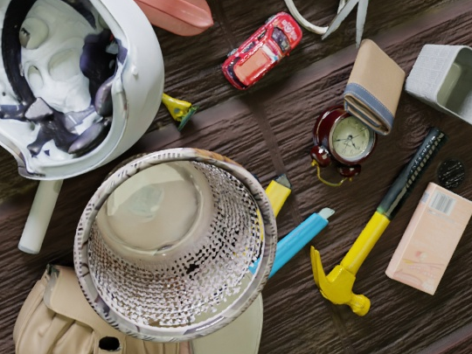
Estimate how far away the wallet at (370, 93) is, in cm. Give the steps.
Opposite edges: (366, 39), (388, 134)
Physical span across the view ≈ 13.5 cm
Span in pixels = sqrt((388 - 366)^2 + (134 - 39)^2) = 98 px
Focal length ≈ 800 px
Depth = focal length * physical span / span in pixels = 800 * 13.5 / 98 = 110.2 cm
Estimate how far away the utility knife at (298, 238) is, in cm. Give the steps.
Opposite edges: (270, 269), (334, 211)
Physical span across the view ≈ 12.3 cm
Span in pixels = sqrt((334 - 270)^2 + (269 - 211)^2) = 86 px
Depth = focal length * physical span / span in pixels = 800 * 12.3 / 86 = 114.4 cm
